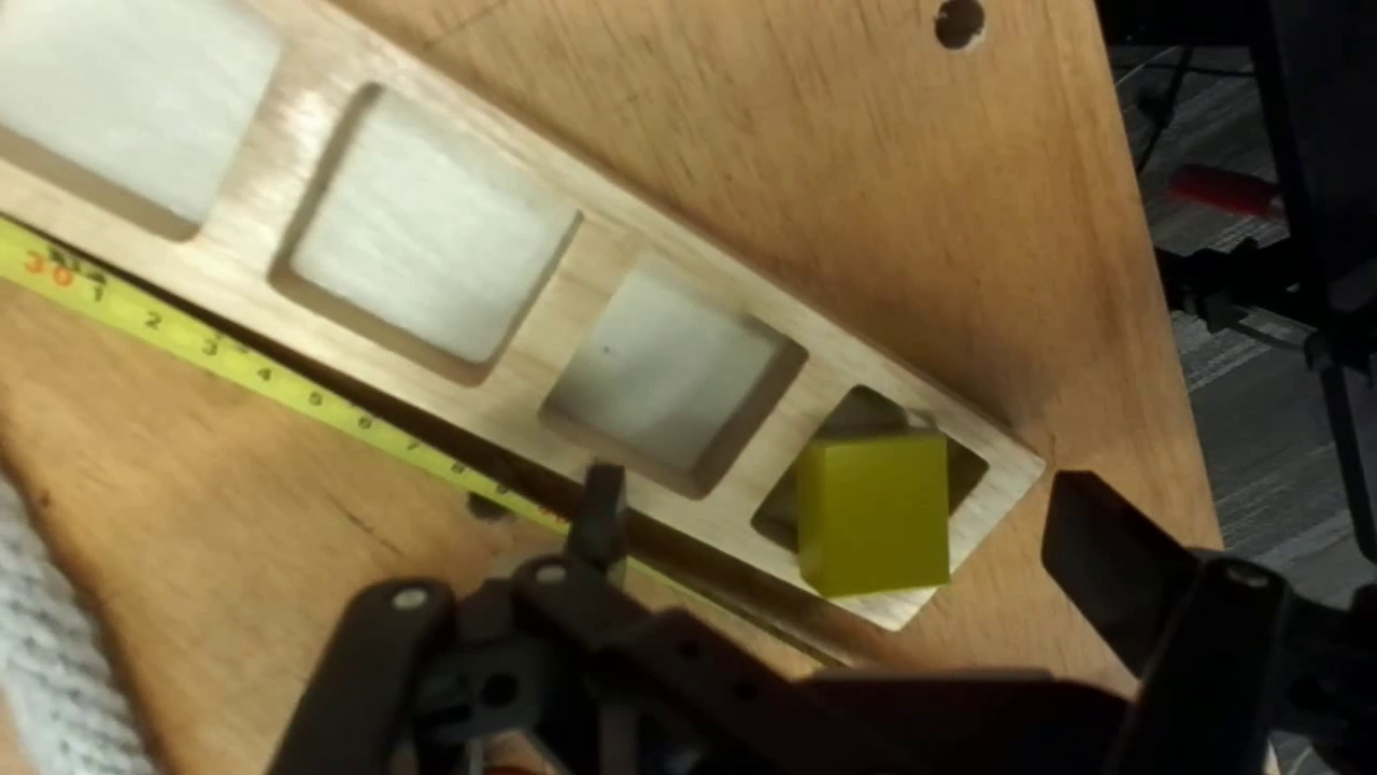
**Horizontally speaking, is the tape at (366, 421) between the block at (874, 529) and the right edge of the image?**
No.

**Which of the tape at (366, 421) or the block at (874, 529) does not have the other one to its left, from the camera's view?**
The tape.

